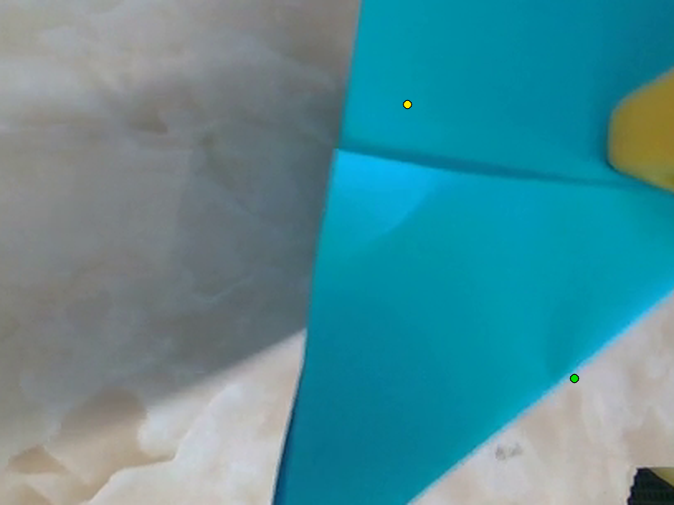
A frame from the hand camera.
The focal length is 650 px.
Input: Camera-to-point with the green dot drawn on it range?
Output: 29.7 cm
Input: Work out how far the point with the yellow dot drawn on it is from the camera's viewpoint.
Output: 16.2 cm
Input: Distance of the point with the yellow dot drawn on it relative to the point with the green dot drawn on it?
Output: 18.7 cm
